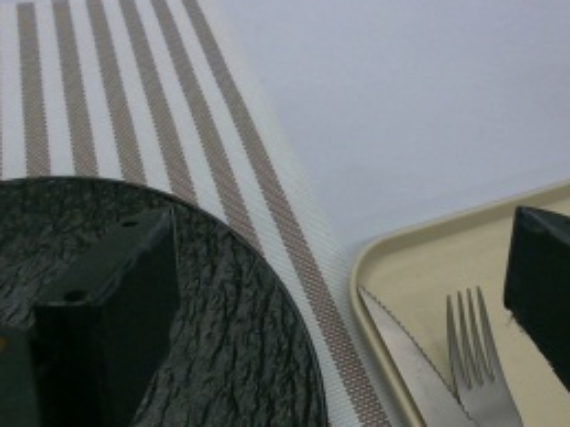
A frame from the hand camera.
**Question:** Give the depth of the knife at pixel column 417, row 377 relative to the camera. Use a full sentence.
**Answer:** From the viewpoint of this photo, the knife at pixel column 417, row 377 is 20.4 cm away.

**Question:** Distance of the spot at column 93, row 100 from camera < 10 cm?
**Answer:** No.

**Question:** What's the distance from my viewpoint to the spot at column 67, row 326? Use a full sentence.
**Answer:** The z-distance from the camera to the spot at column 67, row 326 is 6.7 cm.

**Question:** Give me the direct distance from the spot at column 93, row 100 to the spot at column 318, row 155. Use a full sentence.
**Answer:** The distance of the spot at column 93, row 100 from the spot at column 318, row 155 is about 14.0 cm.

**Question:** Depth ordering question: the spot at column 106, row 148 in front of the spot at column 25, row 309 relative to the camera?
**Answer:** No.

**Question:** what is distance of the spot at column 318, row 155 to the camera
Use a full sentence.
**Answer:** Seen from the camera, the spot at column 318, row 155 lies at a depth of 28.5 cm.

